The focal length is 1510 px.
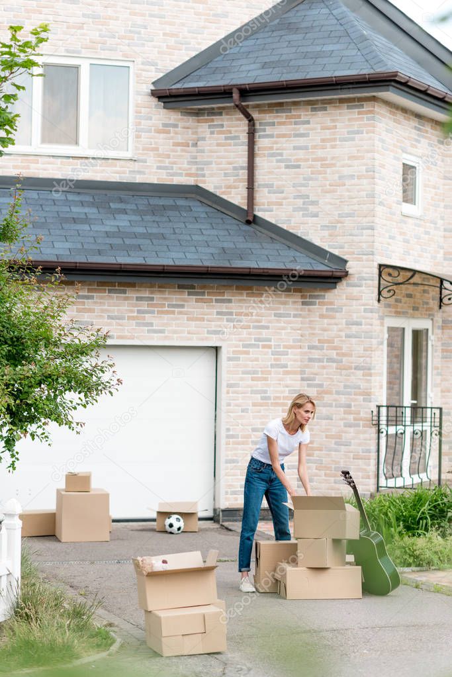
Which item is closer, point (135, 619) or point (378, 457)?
point (135, 619)

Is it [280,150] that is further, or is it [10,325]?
[280,150]

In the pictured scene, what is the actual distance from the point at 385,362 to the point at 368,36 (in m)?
4.66

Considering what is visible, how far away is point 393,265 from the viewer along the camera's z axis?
20386 millimetres

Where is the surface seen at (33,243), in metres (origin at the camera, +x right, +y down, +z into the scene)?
(-2.32, -1.14, 18.24)

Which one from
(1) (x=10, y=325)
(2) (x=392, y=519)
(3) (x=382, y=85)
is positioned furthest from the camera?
(3) (x=382, y=85)

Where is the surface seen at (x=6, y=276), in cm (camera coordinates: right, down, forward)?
(-165, -46, 1139)

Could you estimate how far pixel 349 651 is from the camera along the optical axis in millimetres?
9615

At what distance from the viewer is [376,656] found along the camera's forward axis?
961 centimetres

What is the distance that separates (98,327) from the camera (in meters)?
19.0

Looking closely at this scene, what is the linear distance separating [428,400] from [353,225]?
133 inches

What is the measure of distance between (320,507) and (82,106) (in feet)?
36.3

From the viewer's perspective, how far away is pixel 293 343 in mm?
20240

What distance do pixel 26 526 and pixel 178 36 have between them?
8457 millimetres

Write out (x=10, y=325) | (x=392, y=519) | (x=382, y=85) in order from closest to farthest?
(x=10, y=325)
(x=392, y=519)
(x=382, y=85)

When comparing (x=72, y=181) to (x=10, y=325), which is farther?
(x=72, y=181)

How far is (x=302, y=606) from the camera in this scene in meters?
11.8

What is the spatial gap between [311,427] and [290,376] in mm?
731

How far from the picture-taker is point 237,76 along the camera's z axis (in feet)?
69.2

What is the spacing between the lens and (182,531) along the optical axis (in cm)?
1828

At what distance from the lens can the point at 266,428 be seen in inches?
503

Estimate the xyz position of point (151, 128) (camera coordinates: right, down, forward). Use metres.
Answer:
(-1.09, -3.05, 21.97)

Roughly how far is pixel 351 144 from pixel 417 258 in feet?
7.50
